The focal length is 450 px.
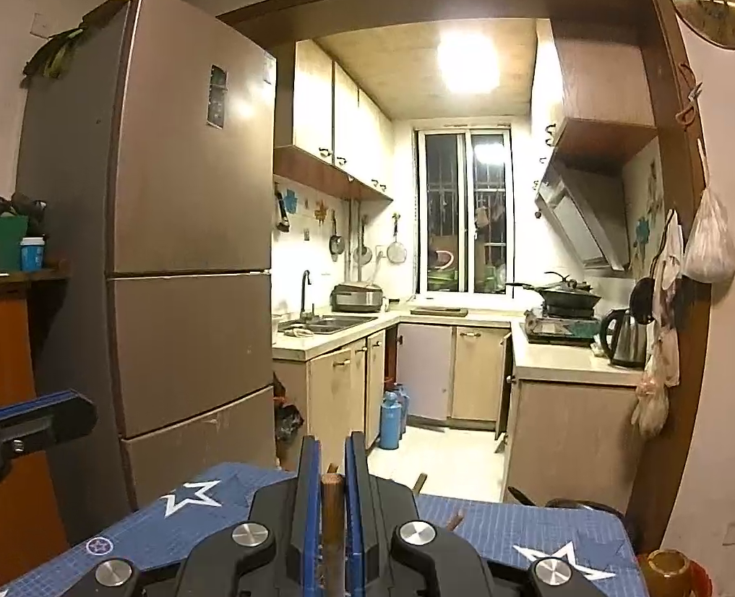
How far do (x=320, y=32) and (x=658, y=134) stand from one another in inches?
52.17

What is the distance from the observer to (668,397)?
44.76 inches

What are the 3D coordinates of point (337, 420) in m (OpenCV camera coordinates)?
(-0.137, 0.564, 2.014)

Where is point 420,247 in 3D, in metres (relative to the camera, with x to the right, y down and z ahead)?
(0.432, -0.411, 3.563)

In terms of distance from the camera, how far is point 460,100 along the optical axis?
115.68 inches

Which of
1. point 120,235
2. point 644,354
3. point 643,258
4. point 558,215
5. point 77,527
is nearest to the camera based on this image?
point 120,235

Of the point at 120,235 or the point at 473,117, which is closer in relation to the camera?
the point at 120,235

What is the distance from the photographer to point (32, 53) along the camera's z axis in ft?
3.196

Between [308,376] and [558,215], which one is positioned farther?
[558,215]

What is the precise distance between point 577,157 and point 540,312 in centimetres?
78.9

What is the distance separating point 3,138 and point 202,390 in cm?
100.4

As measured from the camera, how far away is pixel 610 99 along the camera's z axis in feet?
4.261

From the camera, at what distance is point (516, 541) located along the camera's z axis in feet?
1.836

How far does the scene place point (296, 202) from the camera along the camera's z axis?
9.053 feet

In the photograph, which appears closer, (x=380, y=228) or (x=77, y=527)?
(x=77, y=527)

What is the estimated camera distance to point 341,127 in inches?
93.95

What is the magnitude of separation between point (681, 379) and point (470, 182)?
2591mm

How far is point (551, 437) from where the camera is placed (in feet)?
4.689

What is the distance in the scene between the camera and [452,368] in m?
2.948

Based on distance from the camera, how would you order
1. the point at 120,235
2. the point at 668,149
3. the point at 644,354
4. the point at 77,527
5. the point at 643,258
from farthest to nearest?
the point at 643,258
the point at 644,354
the point at 668,149
the point at 77,527
the point at 120,235

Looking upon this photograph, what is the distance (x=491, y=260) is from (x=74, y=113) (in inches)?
120.76

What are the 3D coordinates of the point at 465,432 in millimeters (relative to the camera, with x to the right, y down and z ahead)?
(687, 915, 2940)

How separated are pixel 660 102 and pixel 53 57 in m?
1.883
